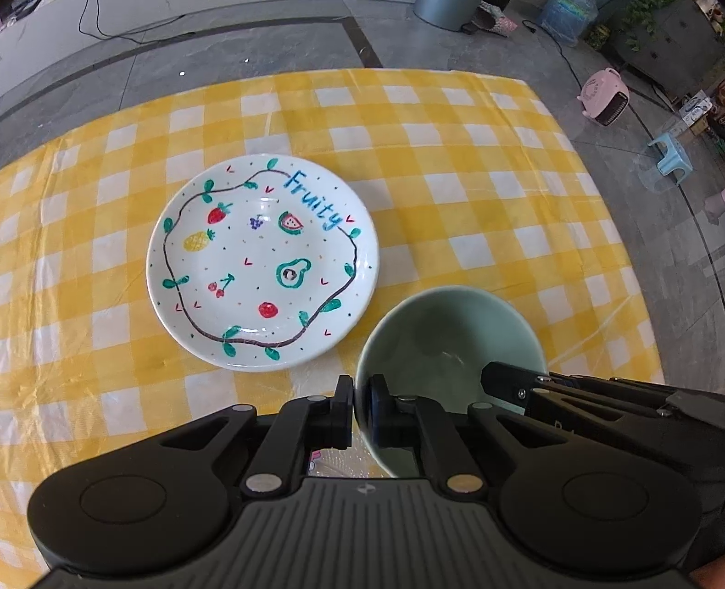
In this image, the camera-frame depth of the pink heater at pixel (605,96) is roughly 93.0 cm.
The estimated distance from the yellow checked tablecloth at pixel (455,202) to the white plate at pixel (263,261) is 15.1 cm.
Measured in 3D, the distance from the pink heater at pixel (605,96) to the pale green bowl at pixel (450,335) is 143.7 cm.
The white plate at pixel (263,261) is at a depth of 20.4 cm.
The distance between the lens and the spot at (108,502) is 4.2 cm.
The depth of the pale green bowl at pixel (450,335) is 17.8 cm.
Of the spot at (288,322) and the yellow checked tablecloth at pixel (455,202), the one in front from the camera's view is the spot at (288,322).
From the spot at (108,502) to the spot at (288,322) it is 15.5 cm.
